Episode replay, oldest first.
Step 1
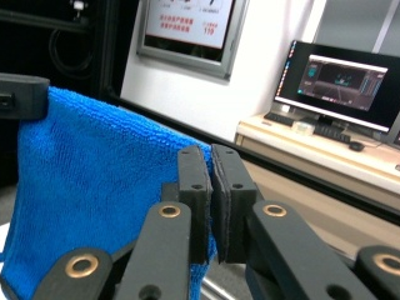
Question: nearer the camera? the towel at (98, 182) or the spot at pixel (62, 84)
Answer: The towel at (98, 182)

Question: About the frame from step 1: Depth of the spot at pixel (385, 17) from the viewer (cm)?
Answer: 147.8 cm

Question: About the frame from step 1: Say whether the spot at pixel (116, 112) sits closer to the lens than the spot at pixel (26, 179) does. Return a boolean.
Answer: True

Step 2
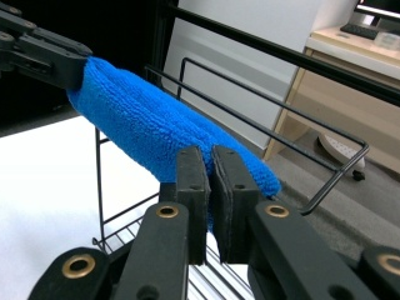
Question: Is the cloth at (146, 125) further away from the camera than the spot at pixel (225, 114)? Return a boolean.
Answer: False

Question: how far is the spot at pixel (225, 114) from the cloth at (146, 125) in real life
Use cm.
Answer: 158.6 cm

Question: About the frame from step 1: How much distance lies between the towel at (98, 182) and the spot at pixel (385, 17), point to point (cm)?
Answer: 181.4 cm

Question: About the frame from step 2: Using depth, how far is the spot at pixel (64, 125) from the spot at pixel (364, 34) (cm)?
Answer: 134.4 cm

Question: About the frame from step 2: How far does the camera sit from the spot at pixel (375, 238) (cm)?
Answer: 131.7 cm

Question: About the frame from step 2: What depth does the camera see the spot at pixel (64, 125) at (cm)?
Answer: 58.2 cm

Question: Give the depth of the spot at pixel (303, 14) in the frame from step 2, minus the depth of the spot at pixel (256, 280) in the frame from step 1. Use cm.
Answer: 113.2 cm

